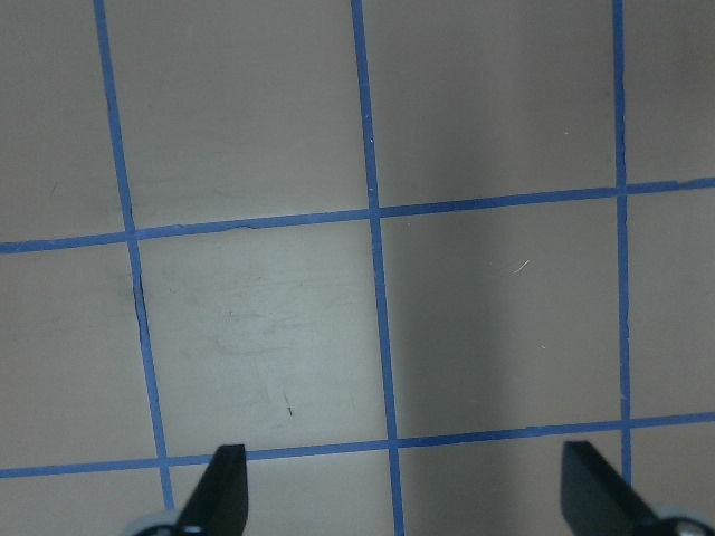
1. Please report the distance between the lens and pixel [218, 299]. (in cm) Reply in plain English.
Looking through the camera, pixel [218, 299] is about 52.0 cm away.
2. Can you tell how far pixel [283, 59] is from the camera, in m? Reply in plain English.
The distance from the camera to pixel [283, 59] is 0.489 m.
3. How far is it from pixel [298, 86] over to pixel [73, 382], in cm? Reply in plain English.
Between pixel [298, 86] and pixel [73, 382], the distance is 37.8 cm.
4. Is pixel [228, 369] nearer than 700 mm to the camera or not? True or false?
True.
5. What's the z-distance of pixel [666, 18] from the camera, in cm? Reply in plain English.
The range from the camera to pixel [666, 18] is 48.2 cm.
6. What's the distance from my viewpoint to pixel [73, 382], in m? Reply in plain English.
From the viewpoint of this photo, pixel [73, 382] is 0.531 m away.
